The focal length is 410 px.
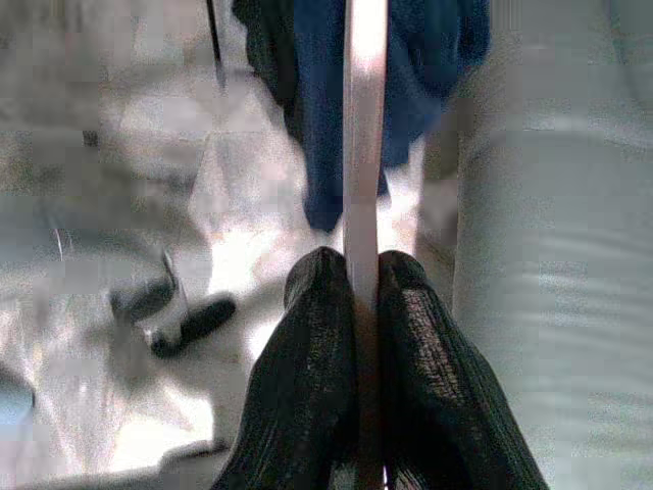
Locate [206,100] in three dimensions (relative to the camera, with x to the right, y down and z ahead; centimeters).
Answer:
(-30.8, -35.8, 105.1)

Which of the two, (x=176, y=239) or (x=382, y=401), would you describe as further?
(x=176, y=239)

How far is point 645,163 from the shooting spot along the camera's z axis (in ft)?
1.669

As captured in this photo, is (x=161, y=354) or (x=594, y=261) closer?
(x=594, y=261)

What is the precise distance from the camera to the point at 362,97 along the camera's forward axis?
0.270 ft

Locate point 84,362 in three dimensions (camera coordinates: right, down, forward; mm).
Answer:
(-479, 241, 808)

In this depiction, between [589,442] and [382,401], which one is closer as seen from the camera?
[382,401]

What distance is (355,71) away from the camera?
0.082 meters

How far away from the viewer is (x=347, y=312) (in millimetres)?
71

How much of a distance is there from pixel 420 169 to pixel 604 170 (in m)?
0.447

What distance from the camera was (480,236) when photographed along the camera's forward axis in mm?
499

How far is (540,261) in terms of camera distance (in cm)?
44.4

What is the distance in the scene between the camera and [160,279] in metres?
0.516

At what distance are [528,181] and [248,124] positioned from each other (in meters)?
0.709

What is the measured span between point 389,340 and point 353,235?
0.075ft

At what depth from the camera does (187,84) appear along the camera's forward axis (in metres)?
1.080

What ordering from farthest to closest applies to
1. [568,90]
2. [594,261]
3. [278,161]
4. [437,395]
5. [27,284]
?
1. [278,161]
2. [568,90]
3. [594,261]
4. [27,284]
5. [437,395]

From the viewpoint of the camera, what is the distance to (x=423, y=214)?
2.850ft

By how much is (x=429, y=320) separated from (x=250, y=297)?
0.776 metres

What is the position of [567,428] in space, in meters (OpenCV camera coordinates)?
(0.217, 0.169, 0.370)

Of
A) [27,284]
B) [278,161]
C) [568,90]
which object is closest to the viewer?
[27,284]

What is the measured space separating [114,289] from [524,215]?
472 millimetres
